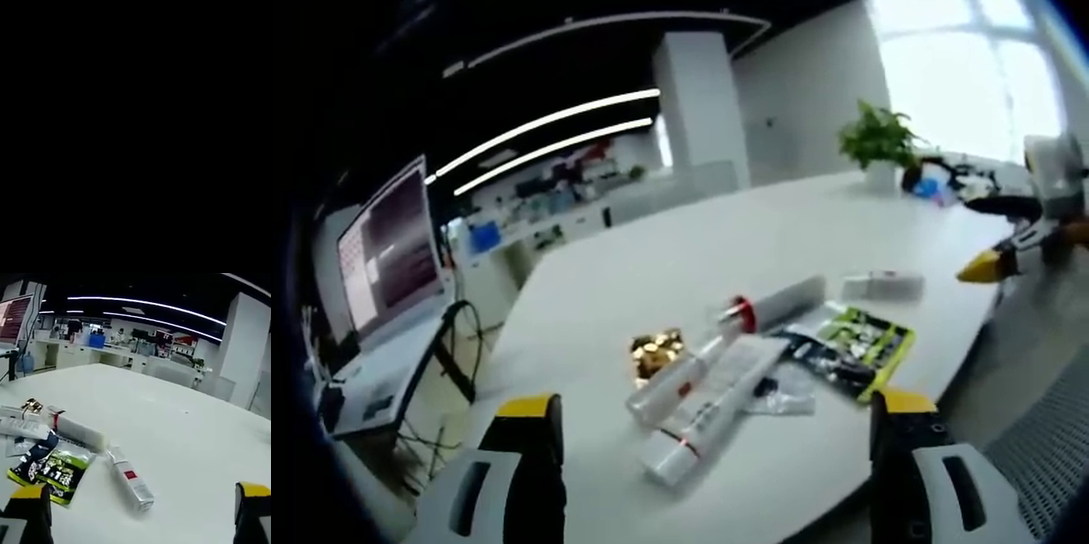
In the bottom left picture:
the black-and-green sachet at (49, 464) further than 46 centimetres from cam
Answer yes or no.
no
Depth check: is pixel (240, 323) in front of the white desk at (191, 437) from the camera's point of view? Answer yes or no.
no
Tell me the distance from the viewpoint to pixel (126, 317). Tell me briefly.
Depth: 525 centimetres.
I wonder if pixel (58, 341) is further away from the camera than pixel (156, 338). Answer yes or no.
no
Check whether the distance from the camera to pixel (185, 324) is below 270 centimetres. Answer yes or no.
no
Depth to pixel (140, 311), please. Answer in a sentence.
Pixel (140, 311) sits about 503 centimetres away.
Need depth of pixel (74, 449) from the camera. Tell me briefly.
Estimated at 28 centimetres.
